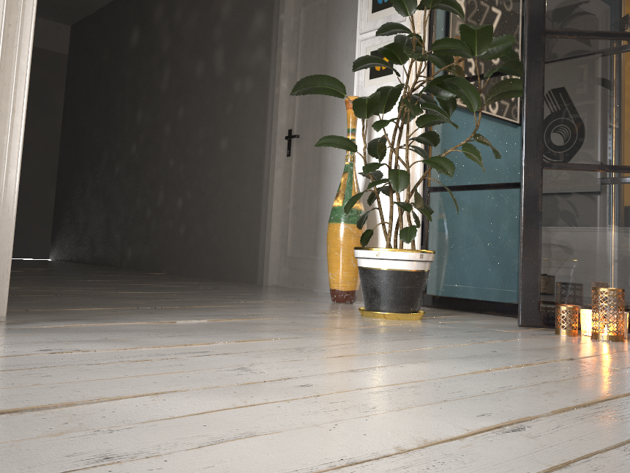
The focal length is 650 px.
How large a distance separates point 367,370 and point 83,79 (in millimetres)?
7261

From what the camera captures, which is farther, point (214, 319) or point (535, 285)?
point (535, 285)

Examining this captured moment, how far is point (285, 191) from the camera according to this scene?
191 inches

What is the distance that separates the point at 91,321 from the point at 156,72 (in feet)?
15.4

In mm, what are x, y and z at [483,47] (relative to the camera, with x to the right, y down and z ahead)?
(748, -836, 2811)

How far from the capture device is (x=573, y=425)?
1.10 m

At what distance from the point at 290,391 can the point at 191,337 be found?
2.32 ft

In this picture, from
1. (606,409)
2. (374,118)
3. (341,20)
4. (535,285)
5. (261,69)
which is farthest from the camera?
(261,69)

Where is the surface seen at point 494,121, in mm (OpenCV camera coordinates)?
(912, -585, 3242)

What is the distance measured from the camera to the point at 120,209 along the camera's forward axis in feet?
22.0

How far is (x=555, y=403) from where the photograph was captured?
4.06 ft

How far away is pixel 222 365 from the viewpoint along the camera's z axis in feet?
4.89

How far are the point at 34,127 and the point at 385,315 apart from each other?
672 cm

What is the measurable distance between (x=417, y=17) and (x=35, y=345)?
108 inches

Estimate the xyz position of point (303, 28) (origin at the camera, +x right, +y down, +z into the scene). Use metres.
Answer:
(-0.09, -1.58, 4.81)

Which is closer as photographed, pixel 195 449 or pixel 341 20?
pixel 195 449

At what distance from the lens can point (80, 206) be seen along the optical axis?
754 cm

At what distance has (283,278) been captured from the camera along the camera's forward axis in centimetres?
480

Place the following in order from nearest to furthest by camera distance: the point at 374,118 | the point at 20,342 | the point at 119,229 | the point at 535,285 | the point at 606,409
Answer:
1. the point at 606,409
2. the point at 20,342
3. the point at 535,285
4. the point at 374,118
5. the point at 119,229

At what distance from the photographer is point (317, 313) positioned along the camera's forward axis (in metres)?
2.85

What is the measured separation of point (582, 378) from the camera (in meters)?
1.54

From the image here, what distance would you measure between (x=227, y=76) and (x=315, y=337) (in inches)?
147
